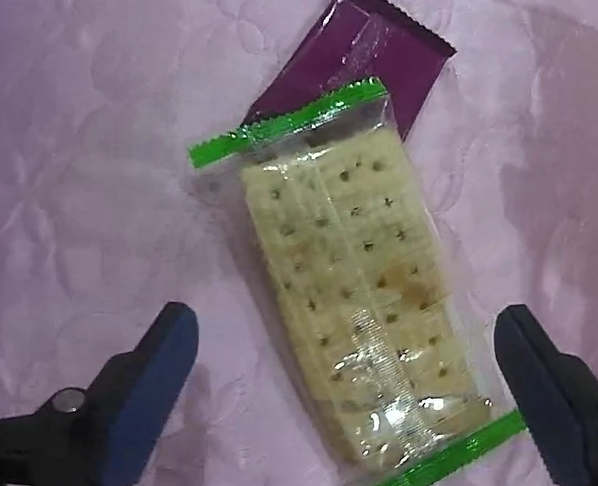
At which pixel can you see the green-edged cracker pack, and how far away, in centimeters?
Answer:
(351, 273), 13.5 cm
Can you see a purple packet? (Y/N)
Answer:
Y
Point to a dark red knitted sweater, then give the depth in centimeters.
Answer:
I can't tell, because I don't see any dark red knitted sweater.
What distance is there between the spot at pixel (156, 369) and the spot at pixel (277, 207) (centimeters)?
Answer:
Around 6.3 cm
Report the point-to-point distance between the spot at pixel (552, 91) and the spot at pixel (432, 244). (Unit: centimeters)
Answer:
Around 9.0 cm
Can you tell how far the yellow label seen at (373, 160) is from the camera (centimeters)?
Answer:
I can't find the yellow label in this picture.
